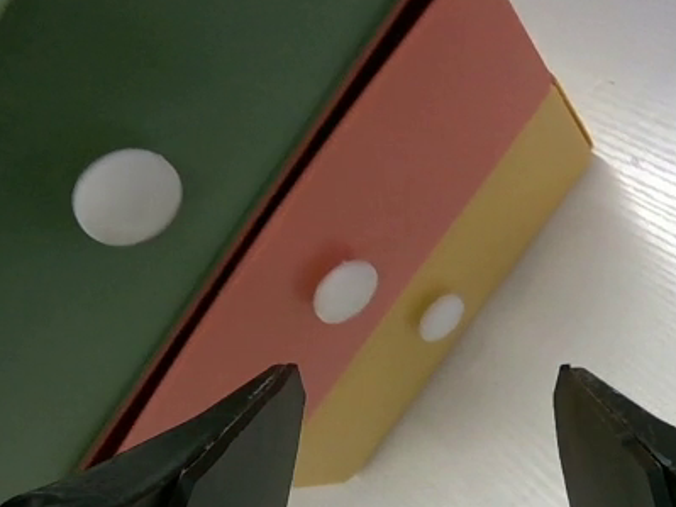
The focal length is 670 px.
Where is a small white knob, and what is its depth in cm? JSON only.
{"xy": [346, 290], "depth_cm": 21.8}
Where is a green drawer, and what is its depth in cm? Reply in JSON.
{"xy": [187, 22], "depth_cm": 13.1}
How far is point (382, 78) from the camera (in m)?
0.18
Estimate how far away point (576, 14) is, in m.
0.31
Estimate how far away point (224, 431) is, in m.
0.10
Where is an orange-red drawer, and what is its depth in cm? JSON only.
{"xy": [466, 78], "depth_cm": 20.1}
